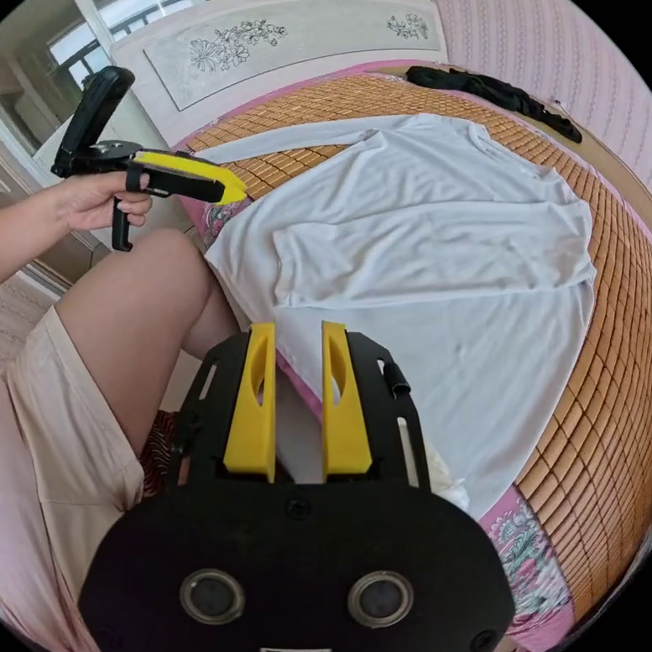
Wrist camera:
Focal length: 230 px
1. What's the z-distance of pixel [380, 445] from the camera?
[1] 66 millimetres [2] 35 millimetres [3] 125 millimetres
1
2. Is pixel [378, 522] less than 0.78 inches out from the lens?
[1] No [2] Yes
1
